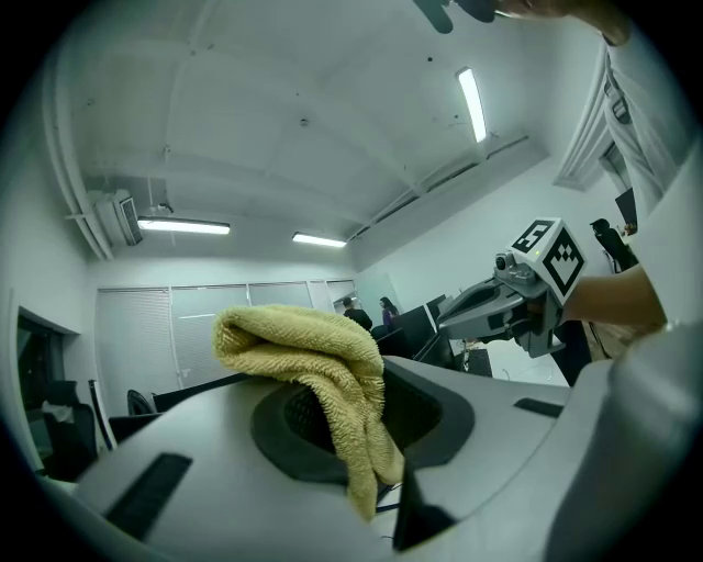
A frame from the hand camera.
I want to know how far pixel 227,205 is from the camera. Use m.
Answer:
2.338 metres.
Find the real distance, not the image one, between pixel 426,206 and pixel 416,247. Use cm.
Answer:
97.8 centimetres.
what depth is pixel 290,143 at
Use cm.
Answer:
178.7 centimetres.
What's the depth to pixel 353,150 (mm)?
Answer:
2195 millimetres.
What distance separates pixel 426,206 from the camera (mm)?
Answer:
3437 millimetres.
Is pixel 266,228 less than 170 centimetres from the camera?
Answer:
No.
